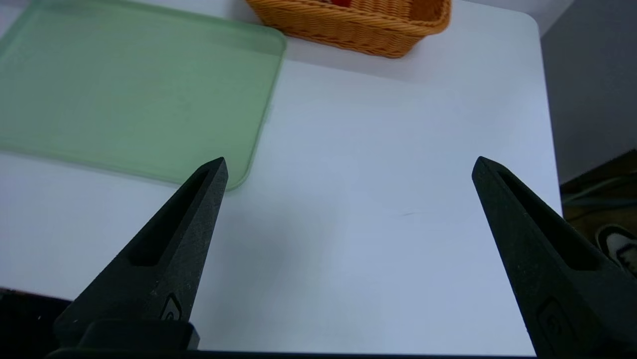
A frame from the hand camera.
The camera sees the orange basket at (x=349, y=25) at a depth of 16.7in.
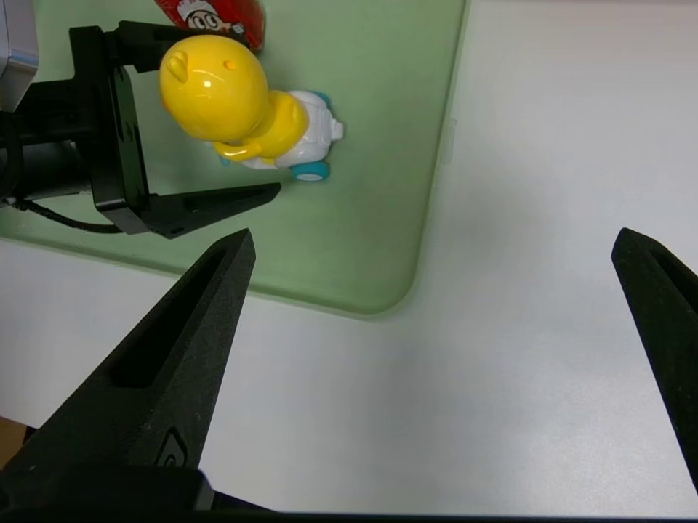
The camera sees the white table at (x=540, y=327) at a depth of 11.0in.
